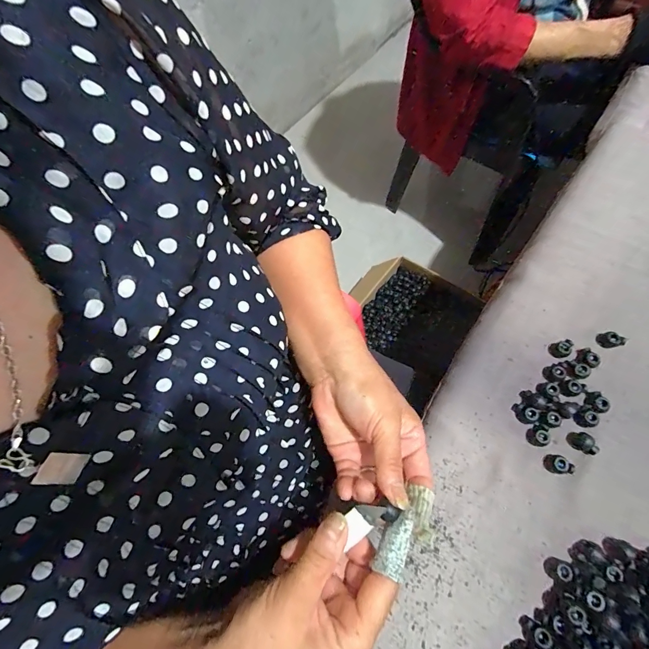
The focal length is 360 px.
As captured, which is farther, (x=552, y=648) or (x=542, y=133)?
(x=542, y=133)

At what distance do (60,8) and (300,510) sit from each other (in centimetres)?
38.4

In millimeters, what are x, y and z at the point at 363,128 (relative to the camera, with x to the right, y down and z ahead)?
(146, -735, 1366)

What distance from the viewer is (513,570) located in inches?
11.67

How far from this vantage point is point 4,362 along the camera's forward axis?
0.493 ft

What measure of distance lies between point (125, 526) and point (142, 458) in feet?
0.118

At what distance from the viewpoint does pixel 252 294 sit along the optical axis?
0.256m

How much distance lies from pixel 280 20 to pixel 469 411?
1.290 metres

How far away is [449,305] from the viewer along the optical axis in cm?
79.5

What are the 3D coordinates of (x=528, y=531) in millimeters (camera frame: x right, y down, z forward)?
(171, 174, 306)

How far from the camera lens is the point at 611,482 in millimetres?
318

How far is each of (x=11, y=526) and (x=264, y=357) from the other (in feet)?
0.482

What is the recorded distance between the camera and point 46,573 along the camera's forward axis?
0.171m

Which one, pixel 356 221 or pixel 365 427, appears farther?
pixel 356 221

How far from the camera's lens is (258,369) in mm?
238

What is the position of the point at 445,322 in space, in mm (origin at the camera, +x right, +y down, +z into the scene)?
(259, -4, 779)

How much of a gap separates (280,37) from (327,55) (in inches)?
9.77

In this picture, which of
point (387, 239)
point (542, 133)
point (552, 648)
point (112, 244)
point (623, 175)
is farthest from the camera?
point (387, 239)

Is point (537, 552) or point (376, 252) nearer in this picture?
point (537, 552)

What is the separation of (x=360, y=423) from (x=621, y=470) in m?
0.245

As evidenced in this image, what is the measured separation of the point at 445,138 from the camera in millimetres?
834

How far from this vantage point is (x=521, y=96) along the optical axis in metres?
0.660

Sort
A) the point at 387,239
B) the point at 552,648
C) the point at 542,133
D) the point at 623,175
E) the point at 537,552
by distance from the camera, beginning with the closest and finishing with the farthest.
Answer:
1. the point at 552,648
2. the point at 537,552
3. the point at 623,175
4. the point at 542,133
5. the point at 387,239
